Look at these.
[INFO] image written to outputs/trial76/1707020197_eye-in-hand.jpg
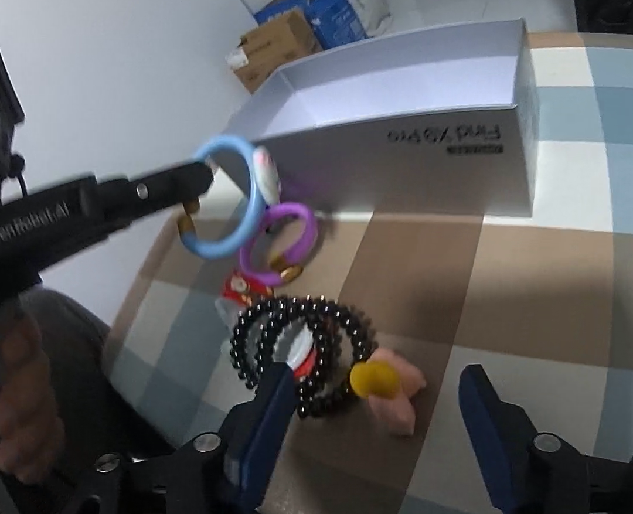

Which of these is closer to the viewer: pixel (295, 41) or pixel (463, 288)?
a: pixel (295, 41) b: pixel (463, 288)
b
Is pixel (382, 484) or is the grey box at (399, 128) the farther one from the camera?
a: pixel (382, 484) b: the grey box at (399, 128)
b
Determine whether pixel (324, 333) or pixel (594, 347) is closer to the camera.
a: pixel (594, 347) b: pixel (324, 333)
a
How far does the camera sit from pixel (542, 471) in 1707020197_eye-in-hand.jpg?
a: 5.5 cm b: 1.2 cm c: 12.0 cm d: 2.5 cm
a
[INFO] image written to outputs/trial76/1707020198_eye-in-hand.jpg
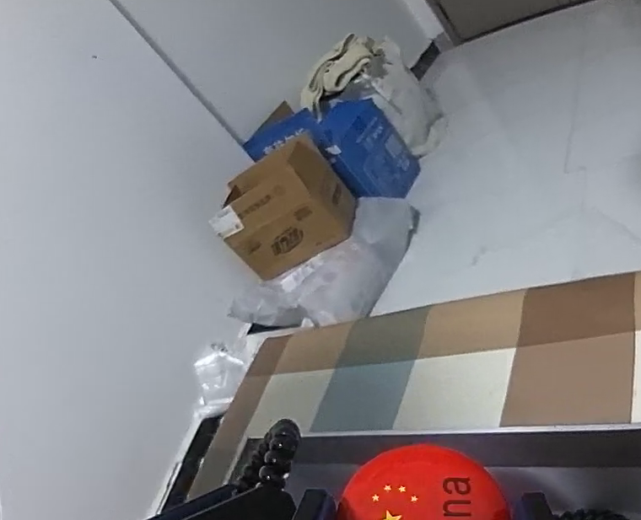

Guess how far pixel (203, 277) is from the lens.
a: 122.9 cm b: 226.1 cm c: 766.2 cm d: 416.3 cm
a
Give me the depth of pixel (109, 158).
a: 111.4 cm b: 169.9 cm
a
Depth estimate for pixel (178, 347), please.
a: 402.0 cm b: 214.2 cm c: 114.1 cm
c
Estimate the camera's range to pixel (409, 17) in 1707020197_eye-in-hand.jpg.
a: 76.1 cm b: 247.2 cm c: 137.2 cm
c
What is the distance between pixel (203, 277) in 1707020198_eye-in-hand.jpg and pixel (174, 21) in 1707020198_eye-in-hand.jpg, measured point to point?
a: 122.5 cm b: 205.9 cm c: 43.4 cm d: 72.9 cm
d
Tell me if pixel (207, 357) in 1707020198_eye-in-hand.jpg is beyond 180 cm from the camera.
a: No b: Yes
a
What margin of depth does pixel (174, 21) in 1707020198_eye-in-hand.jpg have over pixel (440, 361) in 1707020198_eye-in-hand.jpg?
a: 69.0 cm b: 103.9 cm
b
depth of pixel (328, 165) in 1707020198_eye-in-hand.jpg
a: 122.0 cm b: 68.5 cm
a
